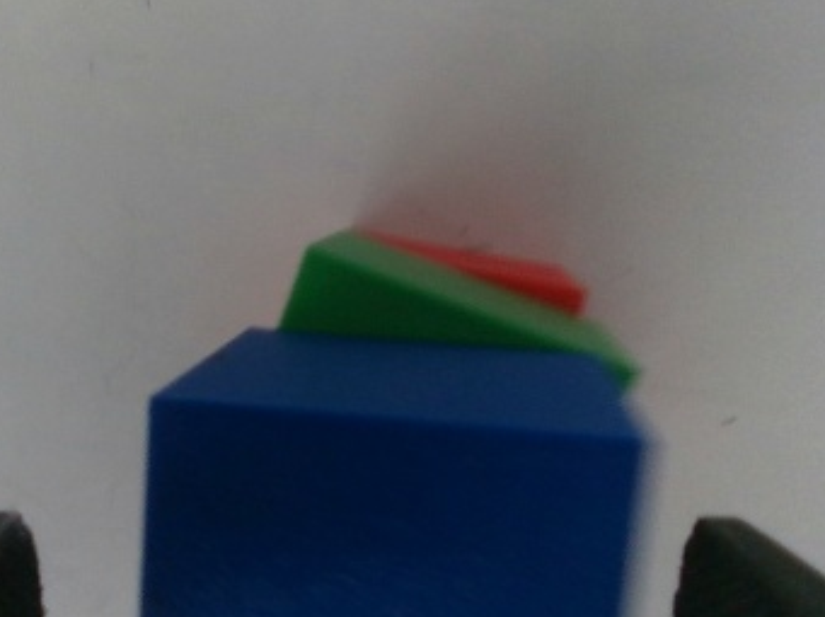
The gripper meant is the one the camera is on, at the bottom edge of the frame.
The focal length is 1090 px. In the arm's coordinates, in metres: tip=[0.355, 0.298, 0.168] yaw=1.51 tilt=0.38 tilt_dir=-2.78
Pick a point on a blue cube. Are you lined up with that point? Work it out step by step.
Blue cube: pixel (390, 548)
Spot straight below the gripper: (360, 568)
Gap right in the picture ≈ 0.004 m
Gap up in the picture ≈ 0.002 m
Picture right, in the arm's axes = (cos(yaw), sin(yaw)) = (cos(1.51), sin(1.51)) = (0.061, 0.998)
Picture up, in the arm's axes = (-sin(yaw), cos(yaw)) = (-0.998, 0.061)
Move = gap right × picture right + gap up × picture up = 0.004 × (0.061, 0.998) + 0.002 × (-0.998, 0.061) = (-0.002, 0.004) m
New position = tip + move = (0.355, 0.298) + (-0.002, 0.004) = (0.353, 0.302) m
Distance to move = √((-0.002)² + 0.004²) = 0.004 m
Lined up (within 0.02 m)? 0.004 < 0.02, so yes
